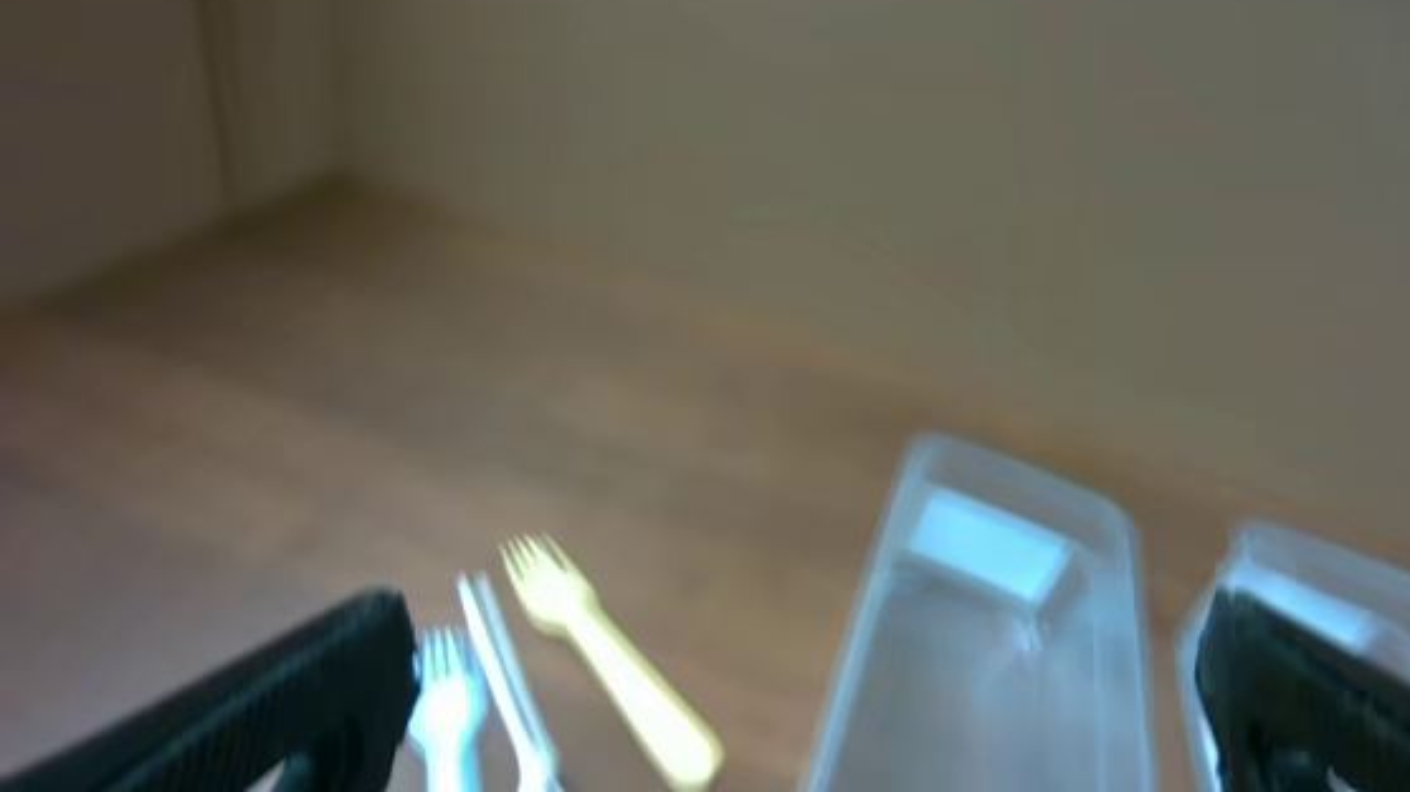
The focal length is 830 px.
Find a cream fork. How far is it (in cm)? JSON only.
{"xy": [677, 740], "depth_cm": 39.3}
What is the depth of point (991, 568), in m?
0.51
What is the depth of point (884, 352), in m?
0.72
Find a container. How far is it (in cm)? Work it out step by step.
Pixel: (988, 699)
Edge pixels: (854, 613), (1140, 613)
Size in pixels = 1140 − 854 = 286 px
Physical size ≈ 16.0 cm
Distance = focal length × physical size / size in pixels = 830 × 16.0 / 286 = 46.4 cm
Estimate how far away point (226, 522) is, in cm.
43.3
